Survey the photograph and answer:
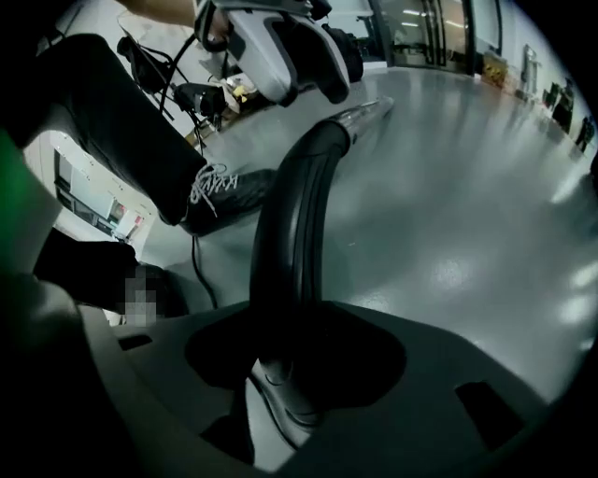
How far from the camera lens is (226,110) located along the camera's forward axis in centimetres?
84.5

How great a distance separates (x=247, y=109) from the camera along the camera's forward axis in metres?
0.90

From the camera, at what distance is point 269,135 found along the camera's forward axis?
55.5 cm
